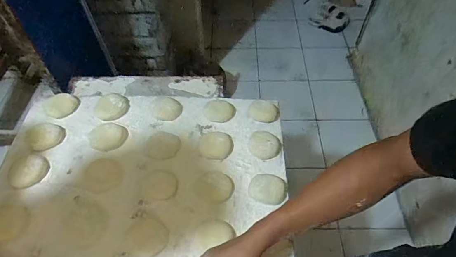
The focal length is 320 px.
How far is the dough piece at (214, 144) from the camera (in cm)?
66.3
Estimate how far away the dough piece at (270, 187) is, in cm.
60.8
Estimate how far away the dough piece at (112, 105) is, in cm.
71.1
